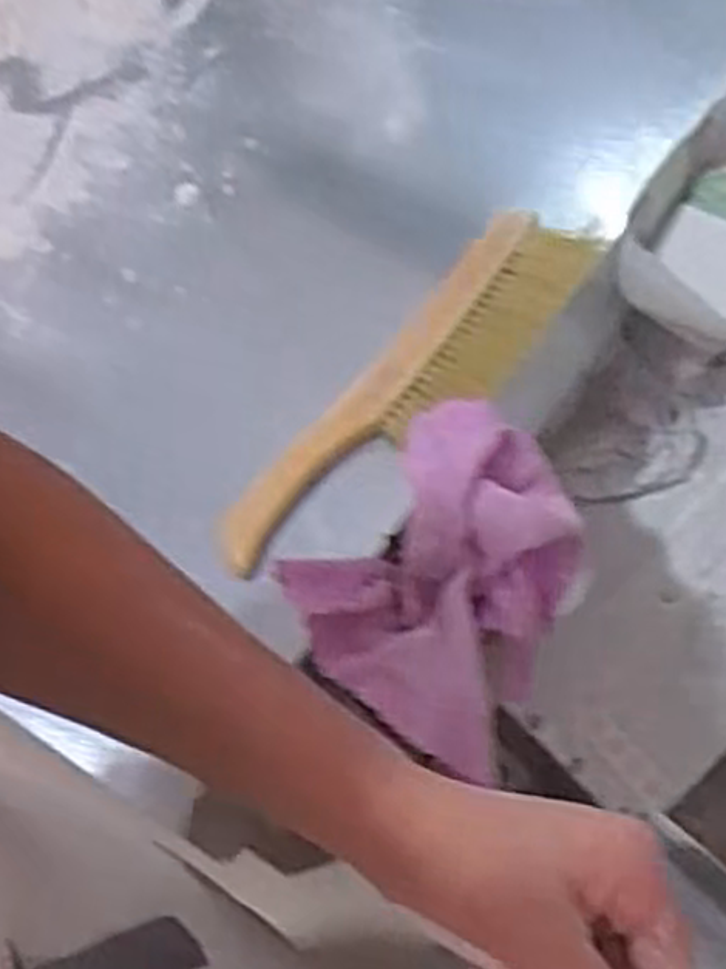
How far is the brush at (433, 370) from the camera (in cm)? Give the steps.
Edge pixels: (566, 232), (245, 580)
Real size parallel to the image plane ~ 32.4 cm
Size in the image = sqrt((566 - 245)**2 + (580 - 232)**2) = 473 px
Focal length ~ 1210 px
Depth = focal length * real size / size in the image = 1210 * 32.4 / 473 = 82.9 cm
